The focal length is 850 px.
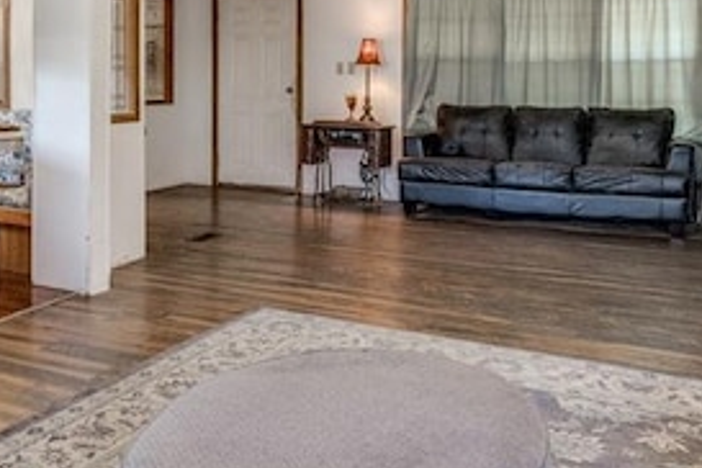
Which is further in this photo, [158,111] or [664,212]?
[158,111]

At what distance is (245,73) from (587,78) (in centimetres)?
331

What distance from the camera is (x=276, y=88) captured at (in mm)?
8424

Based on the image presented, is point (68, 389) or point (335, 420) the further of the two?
point (68, 389)

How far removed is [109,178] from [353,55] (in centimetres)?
408

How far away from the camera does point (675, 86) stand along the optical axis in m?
7.08

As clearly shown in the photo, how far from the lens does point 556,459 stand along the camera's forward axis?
8.78 ft

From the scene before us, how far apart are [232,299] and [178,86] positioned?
190 inches

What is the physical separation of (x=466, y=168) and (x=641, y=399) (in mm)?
3880

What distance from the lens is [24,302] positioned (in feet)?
13.5

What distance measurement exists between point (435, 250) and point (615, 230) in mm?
1707

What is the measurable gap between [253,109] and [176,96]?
0.82 meters

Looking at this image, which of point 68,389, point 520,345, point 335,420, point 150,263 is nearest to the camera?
point 335,420

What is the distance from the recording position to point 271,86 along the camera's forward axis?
27.7ft

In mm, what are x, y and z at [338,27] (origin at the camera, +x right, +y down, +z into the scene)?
(-133, -2018, 8082)

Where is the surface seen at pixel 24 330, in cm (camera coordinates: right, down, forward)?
(-145, 42, 368)

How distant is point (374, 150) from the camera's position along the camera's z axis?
769 cm

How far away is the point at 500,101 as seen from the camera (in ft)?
25.1

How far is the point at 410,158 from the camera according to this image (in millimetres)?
7122

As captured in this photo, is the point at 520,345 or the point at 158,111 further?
the point at 158,111

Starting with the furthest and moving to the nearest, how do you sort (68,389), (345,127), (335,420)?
1. (345,127)
2. (68,389)
3. (335,420)

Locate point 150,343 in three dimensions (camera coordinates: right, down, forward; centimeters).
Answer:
(-86, 46, 358)

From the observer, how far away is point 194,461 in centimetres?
158
